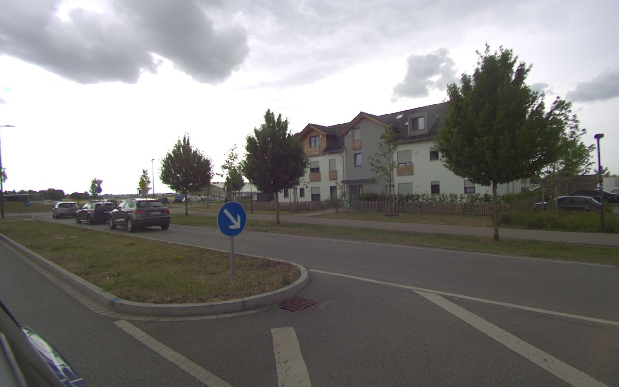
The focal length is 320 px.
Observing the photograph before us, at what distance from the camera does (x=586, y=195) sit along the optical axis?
20.8 m

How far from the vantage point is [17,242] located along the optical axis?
11.1 metres

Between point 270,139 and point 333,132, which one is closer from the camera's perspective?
point 270,139

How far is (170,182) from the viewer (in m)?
26.9

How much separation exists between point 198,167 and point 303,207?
1108 centimetres

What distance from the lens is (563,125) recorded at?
1014 centimetres

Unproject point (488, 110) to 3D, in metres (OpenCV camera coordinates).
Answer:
(6.00, -2.60, 10.50)

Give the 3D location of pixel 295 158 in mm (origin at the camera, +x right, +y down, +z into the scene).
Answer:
(-583, -2006, 19437)

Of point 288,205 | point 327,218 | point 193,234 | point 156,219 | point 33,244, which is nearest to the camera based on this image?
point 33,244

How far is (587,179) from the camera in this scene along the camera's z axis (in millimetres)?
35821

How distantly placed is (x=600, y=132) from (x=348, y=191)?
21.8m

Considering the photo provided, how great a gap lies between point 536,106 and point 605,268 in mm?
7267

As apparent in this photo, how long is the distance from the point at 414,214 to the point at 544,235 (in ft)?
35.3

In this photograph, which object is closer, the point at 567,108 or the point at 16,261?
the point at 16,261

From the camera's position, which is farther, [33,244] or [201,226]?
[201,226]

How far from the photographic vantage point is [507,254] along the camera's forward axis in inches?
301

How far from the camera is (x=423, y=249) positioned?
8641 mm

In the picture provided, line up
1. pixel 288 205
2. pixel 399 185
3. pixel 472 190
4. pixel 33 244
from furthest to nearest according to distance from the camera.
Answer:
pixel 288 205, pixel 399 185, pixel 472 190, pixel 33 244

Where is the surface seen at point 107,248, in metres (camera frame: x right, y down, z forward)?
(-5.80, 1.60, 9.44)

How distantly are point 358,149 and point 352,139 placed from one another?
1.30 metres

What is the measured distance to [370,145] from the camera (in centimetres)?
3173

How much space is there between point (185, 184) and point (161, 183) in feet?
6.82

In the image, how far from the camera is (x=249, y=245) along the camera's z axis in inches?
400
